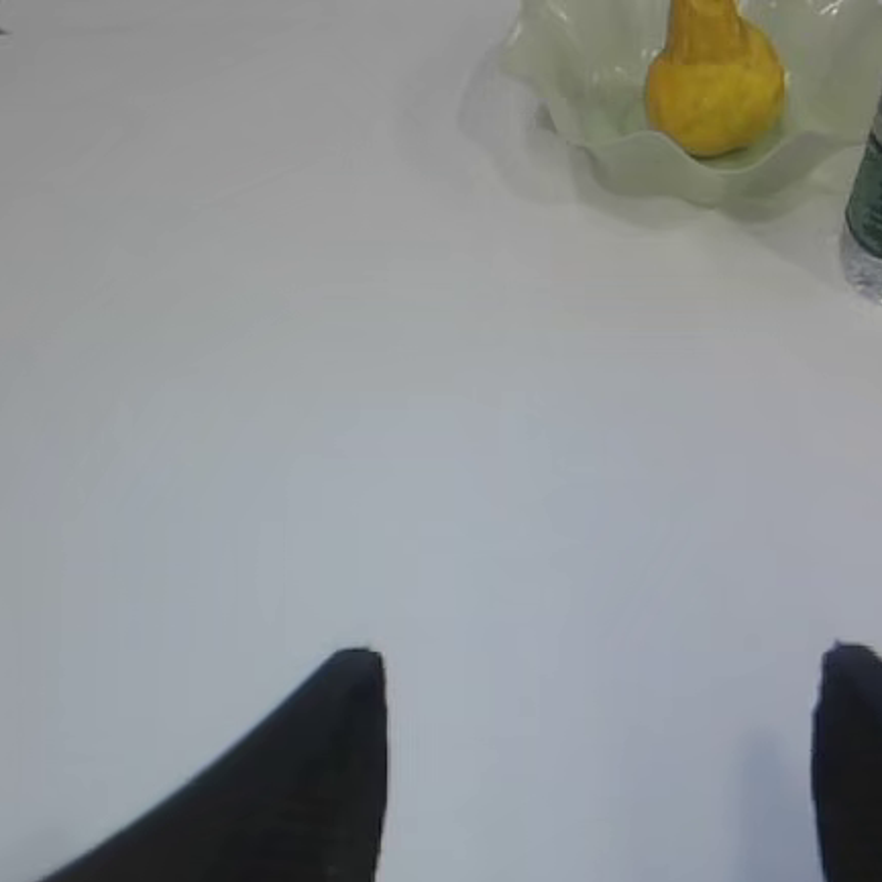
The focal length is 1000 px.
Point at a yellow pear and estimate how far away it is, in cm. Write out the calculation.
Position in the image: (713, 86)
Endpoints: (646, 80), (785, 80)
Apparent size = 785 − 646 = 139 px
True size ≈ 7.3 cm
Depth = focal length × true size / apparent size = 1000 × 7.3 / 139 = 52.5 cm
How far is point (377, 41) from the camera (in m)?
0.633
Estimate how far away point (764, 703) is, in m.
0.360
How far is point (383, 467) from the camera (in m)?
0.424
